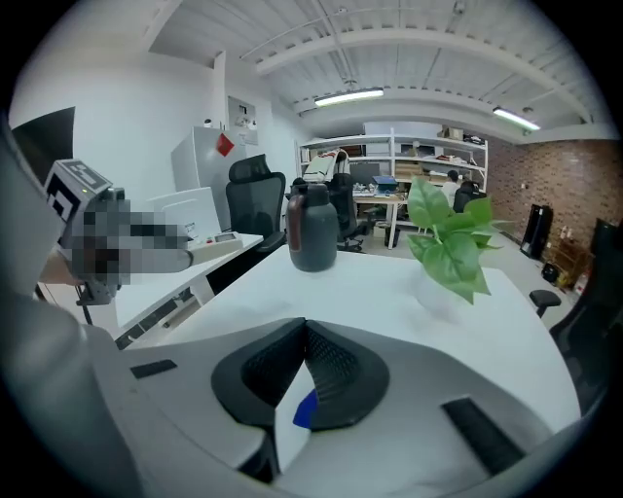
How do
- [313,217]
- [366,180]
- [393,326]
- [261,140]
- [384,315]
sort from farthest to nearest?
[366,180] → [261,140] → [313,217] → [384,315] → [393,326]

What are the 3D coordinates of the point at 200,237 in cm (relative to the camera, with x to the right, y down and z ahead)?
(-49.6, -4.1, 58.1)

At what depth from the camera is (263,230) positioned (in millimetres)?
1010

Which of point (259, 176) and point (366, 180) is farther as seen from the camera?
point (366, 180)

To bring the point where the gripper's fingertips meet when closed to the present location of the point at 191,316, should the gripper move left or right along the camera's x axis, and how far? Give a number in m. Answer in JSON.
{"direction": "left", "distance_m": 0.250}

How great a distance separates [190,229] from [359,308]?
2.278 ft

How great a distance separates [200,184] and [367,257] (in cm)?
117.6

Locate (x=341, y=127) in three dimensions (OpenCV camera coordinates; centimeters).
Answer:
(86.3, -315.3, 321.7)

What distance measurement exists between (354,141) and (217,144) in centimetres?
271.5

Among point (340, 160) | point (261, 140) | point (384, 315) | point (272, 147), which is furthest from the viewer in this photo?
point (272, 147)

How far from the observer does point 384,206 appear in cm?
285.0

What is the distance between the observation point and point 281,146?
2447 mm

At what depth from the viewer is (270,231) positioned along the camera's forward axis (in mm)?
987

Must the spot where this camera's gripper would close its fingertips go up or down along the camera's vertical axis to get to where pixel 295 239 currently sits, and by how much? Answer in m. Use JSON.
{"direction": "up", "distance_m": 0.067}

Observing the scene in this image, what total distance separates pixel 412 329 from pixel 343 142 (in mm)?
3440

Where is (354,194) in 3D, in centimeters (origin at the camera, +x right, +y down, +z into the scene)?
(70.9, -81.0, 212.6)

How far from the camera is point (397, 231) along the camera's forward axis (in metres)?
1.983

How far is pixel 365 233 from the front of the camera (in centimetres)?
153.6

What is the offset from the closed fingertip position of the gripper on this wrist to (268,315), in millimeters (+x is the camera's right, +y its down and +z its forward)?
(-71, 80, 155)

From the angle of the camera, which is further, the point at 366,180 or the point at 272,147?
the point at 366,180

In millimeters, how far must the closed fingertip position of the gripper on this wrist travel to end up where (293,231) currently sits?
199

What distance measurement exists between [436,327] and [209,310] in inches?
17.66

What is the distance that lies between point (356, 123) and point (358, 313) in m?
4.255

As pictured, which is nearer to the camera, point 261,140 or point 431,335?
point 431,335

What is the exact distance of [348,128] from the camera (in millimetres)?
3276

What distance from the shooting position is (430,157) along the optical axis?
1.995 m

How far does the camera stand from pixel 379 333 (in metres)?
0.207
